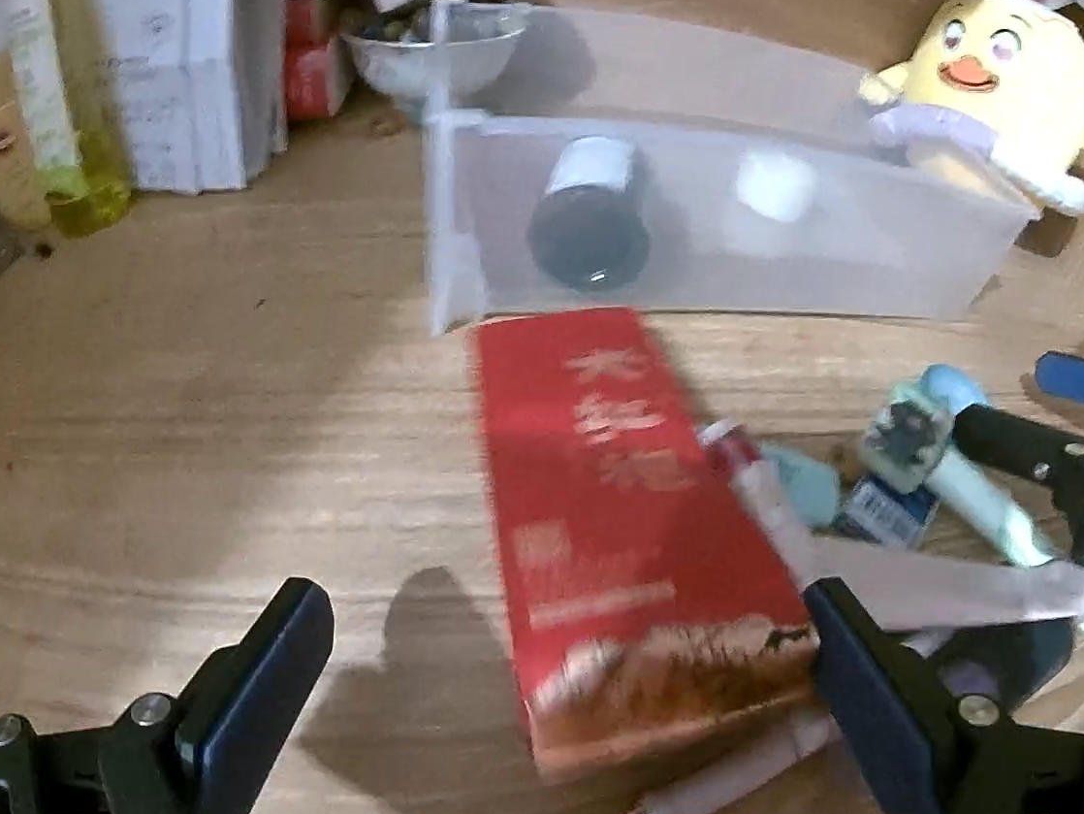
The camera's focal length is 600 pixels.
Teleop here, how wide is the red packet located at (659, 622) so I can set the jaws? I need it in centimeters. A rough figure will do. Say it as you would aloud. Answer: Five centimetres
